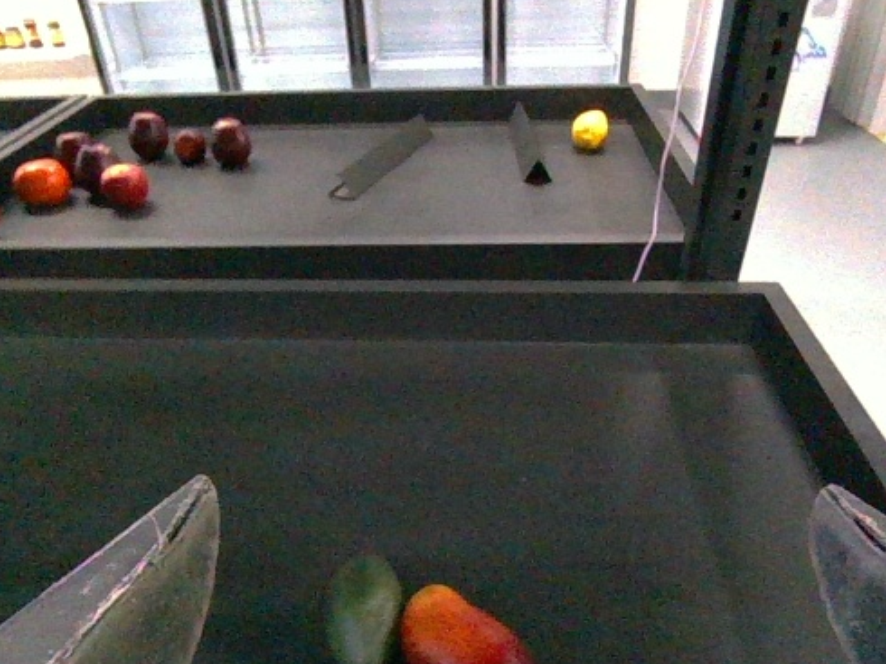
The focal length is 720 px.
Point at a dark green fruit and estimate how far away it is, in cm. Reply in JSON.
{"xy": [364, 608], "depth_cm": 49.9}
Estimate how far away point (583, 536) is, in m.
0.609
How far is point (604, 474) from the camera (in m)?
0.671
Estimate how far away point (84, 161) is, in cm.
128.7
